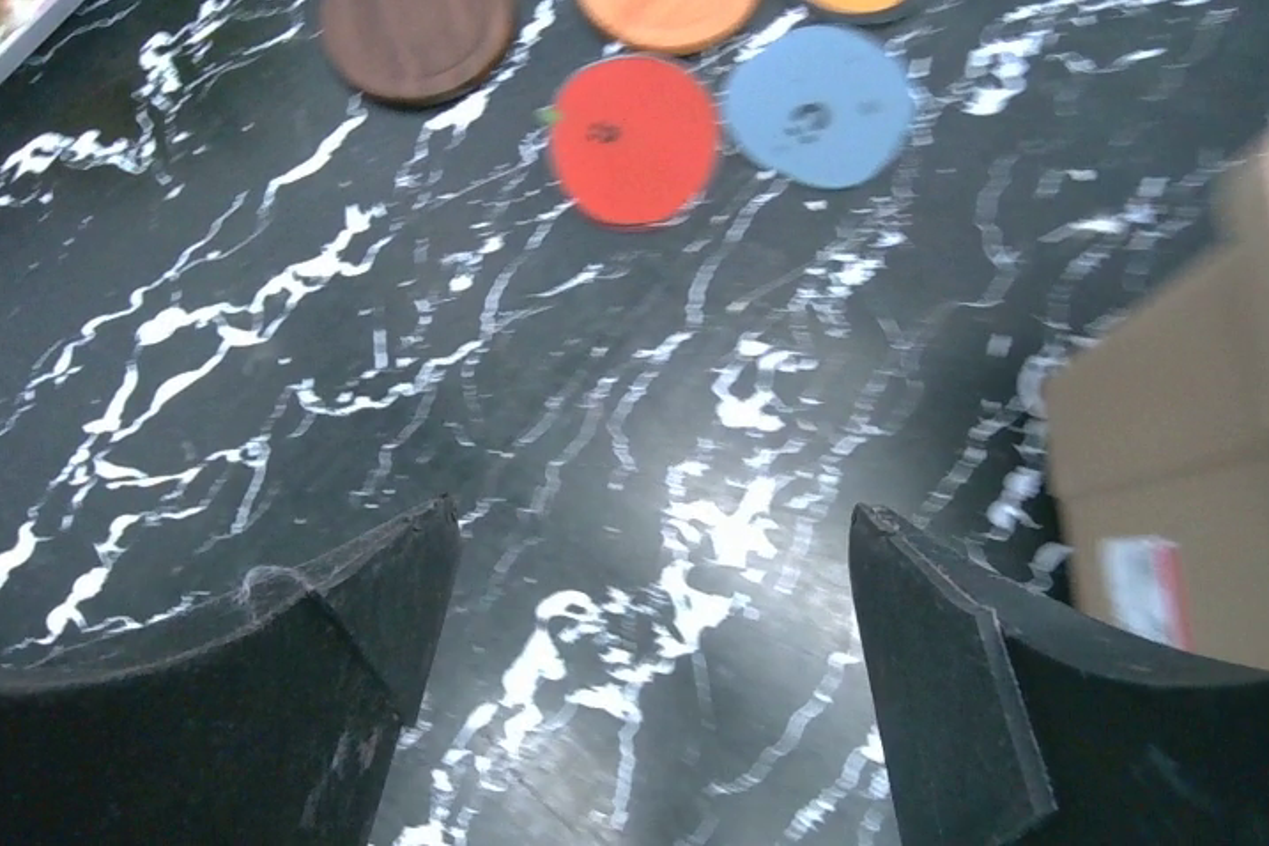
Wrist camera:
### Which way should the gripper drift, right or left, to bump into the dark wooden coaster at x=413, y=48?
left

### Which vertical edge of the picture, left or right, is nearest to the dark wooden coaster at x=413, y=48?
left

